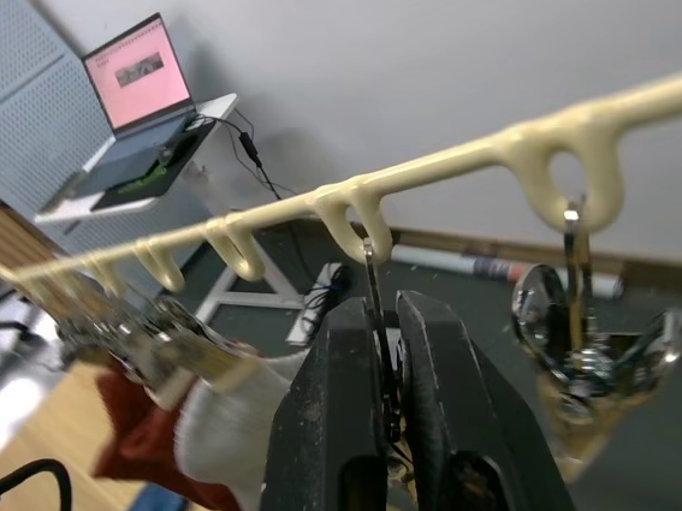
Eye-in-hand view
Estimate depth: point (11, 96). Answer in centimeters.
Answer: It's 141.9 centimeters away.
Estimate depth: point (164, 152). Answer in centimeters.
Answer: It's 103.9 centimeters away.
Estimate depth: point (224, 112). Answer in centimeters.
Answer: It's 109.3 centimeters away.
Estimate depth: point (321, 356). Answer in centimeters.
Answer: It's 7.5 centimeters away.
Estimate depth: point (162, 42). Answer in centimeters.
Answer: It's 115.0 centimeters away.
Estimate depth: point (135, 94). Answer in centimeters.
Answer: It's 125.6 centimeters away.
